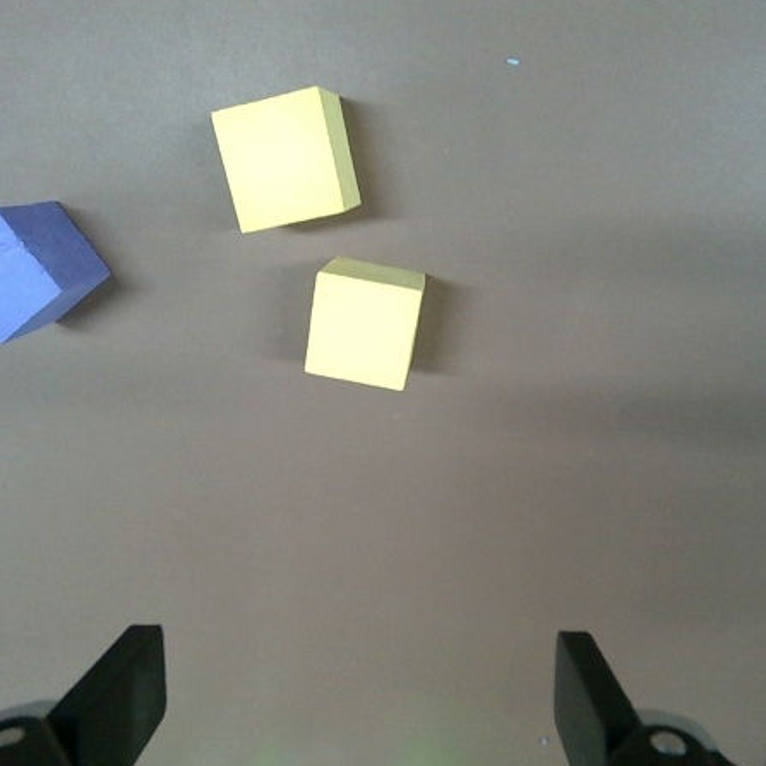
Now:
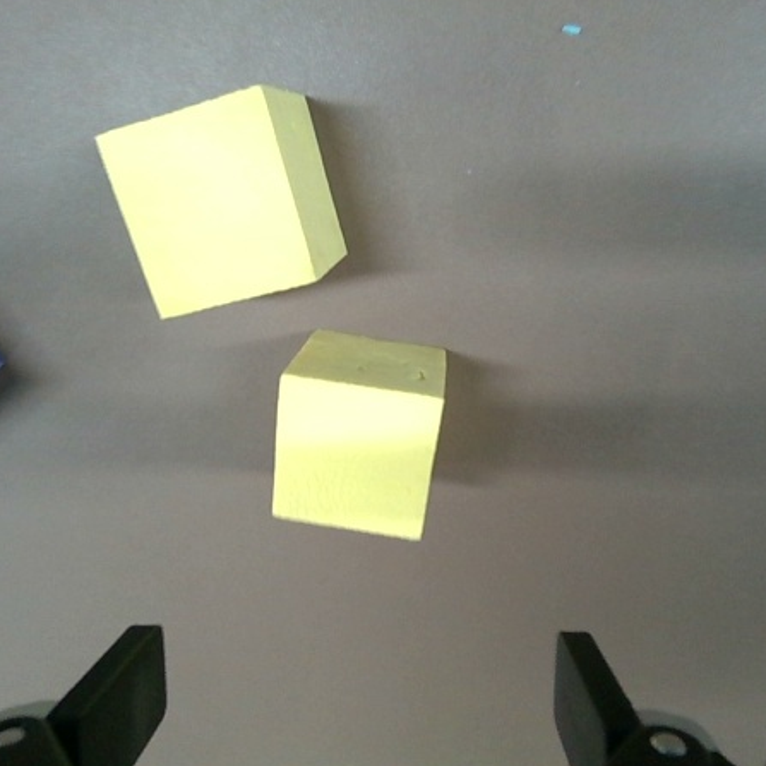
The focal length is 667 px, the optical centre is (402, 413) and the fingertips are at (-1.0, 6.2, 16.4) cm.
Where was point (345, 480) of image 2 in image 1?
[355, 348]
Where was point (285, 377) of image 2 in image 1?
[320, 274]
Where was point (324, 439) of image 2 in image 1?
[343, 318]
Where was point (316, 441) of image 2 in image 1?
[337, 319]
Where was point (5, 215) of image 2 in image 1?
[124, 167]
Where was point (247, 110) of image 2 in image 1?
[307, 101]
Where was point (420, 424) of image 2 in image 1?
[407, 309]
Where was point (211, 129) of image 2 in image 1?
[284, 112]
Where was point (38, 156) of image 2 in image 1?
[152, 128]
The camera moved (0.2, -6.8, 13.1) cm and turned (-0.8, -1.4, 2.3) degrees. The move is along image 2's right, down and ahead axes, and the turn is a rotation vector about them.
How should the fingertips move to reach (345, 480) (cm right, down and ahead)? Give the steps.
In image 1: (355, 348)
Lens distortion: small
With the camera's turn undone = (355, 348) rotated by (0.8, 1.4, -2.3) degrees = (369, 340)
Parallax in y = 340 - 480 = -140 px
Pixels from centre = 340 - 413 = -73 px
Depth = (focal length * move down - pixels from centre * move ahead) / parallax = (667 * (-6.8) - (-73) * 13.1) / (-140) = (-4535.6 - (-956.3)) / (-140) = -3579.3 / (-140) = 25.6 cm
Right of the camera = (x - centre x) * depth / focal length = (345 - 402) * 25.6 / 667 = -2.2 cm
Down from the camera = (y - centre y) * depth / focal length = (480 - 413) * 25.6 / 667 = 2.6 cm
From the fingertips = (right, down, depth) - fingertips = (-2.2, 2.6, 25.6) - (-1.0, 6.2, 16.4) = (-1.2, -3.6, 9.2) cm
Between the fingers? no
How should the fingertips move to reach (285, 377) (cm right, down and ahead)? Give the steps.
In image 1: (320, 274)
Lens distortion: small
With the camera's turn undone = (320, 274) rotated by (0.8, 1.4, -2.3) degrees = (331, 268)
Parallax in y = 268 - 377 = -109 px
Pixels from centre = 268 - 413 = -145 px
Depth = (focal length * move down - pixels from centre * move ahead) / parallax = (667 * (-6.8) - (-145) * 13.1) / (-109) = (-4535.6 - (-1899.5)) / (-109) = -2636.1 / (-109) = 24.2 cm
Right of the camera = (x - centre x) * depth / focal length = (285 - 402) * 24.2 / 667 = -4.2 cm
Down from the camera = (y - centre y) * depth / focal length = (377 - 413) * 24.2 / 667 = -1.3 cm
From the fingertips = (right, down, depth) - fingertips = (-4.2, -1.3, 24.2) - (-1.0, 6.2, 16.4) = (-3.2, -7.5, 7.8) cm
Between the fingers? no
